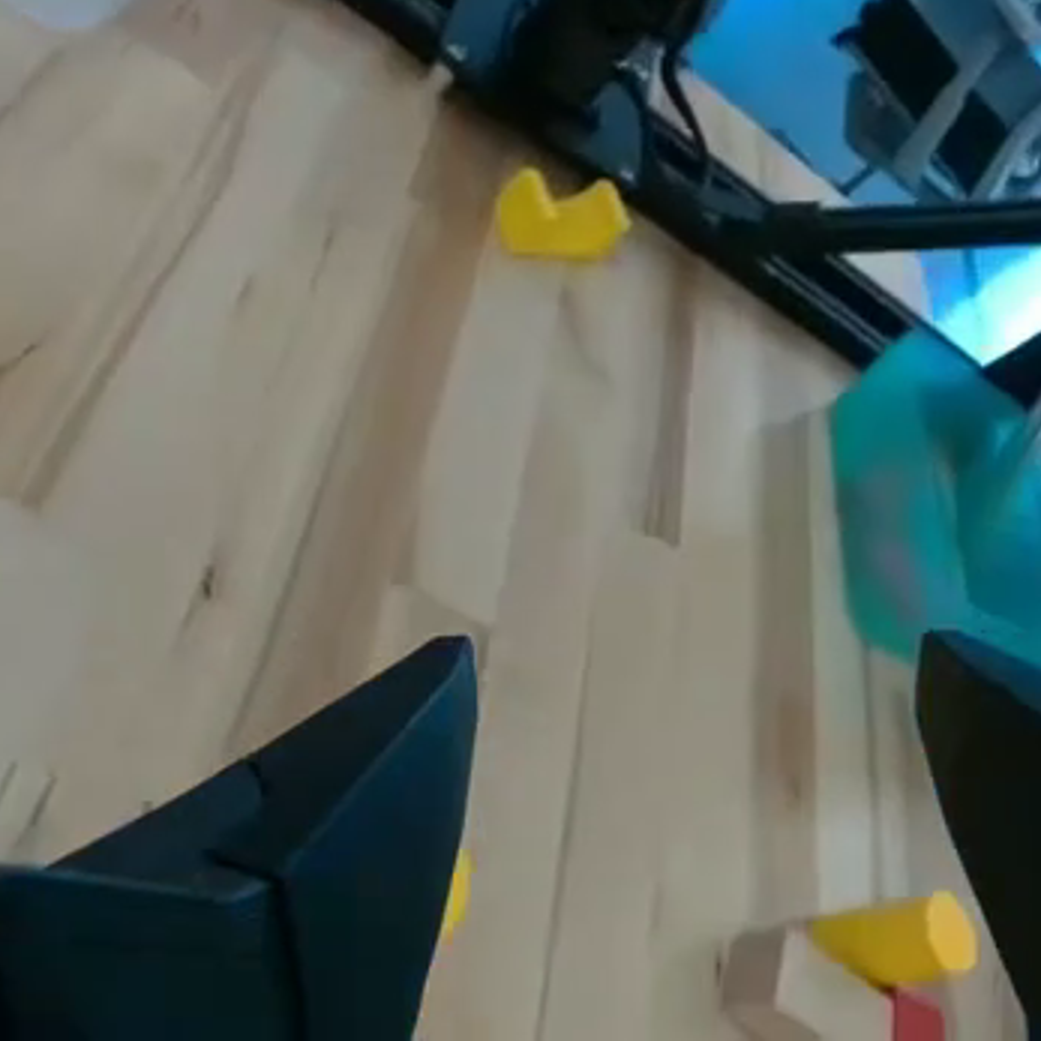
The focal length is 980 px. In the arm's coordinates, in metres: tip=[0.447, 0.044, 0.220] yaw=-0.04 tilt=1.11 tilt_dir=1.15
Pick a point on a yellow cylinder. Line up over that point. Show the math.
Yellow cylinder: at (901, 940)
Where the gripper would land: (142, 983)
Gap right in the picture ≈ 0.257 m
Gap up in the picture ≈ 0.037 m
Picture right, in the arm's axes = (cos(yaw), sin(yaw)) = (cos(-0.04), sin(-0.04)) = (0.999, -0.040)
Picture up, in the arm's axes = (-sin(yaw), cos(yaw)) = (0.040, 0.999)
Move = gap right · picture right + gap up · picture up = 0.257 · (0.999, -0.040) + 0.037 · (0.040, 0.999) = (0.258, 0.027) m
New position = tip + move = (0.447, 0.044) + (0.258, 0.027) = (0.705, 0.071) m
Distance to move = √(0.258² + 0.027²) = 0.259 m
Already lined up (within 0.02 m)? 0.259 ≥ 0.02, so no
